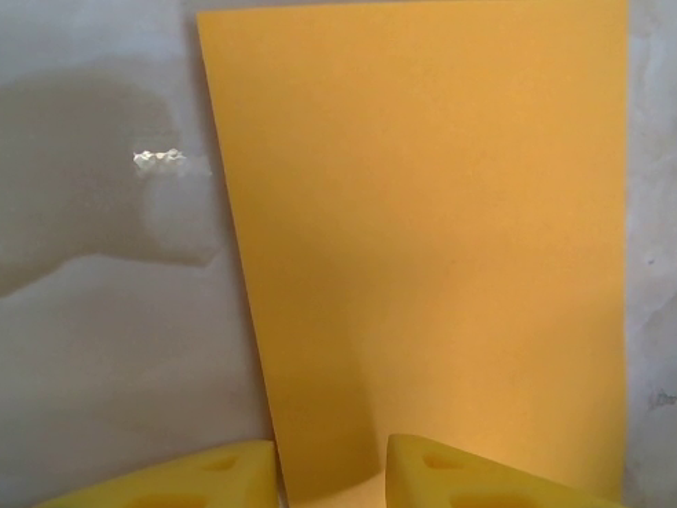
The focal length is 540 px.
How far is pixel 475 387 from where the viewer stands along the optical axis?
11.3 centimetres

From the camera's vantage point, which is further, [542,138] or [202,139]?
[542,138]

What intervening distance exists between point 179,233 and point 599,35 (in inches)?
3.72

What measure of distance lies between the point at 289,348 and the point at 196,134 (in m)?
0.037

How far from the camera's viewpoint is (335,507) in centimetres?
10.1

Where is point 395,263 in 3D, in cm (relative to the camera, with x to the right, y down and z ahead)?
(1.0, 0.2, 9.7)

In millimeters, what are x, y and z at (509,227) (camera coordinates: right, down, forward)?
(34, -5, 110)

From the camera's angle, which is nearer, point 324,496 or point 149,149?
point 149,149

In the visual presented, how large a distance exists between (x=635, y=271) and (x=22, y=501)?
13.6 cm

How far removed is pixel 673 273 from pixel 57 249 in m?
0.146

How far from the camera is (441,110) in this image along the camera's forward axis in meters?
0.097

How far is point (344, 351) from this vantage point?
0.312ft

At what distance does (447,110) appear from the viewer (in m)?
0.097

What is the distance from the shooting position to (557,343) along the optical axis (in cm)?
12.4

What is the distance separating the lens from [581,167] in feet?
0.384

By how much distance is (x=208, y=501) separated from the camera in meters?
0.067

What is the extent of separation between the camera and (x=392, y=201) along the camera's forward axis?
0.312 ft

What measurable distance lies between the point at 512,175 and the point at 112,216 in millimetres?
75

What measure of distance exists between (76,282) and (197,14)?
0.130 feet

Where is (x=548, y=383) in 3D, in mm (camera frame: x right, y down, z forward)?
(48, 30, 125)

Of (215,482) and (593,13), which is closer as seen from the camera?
(215,482)
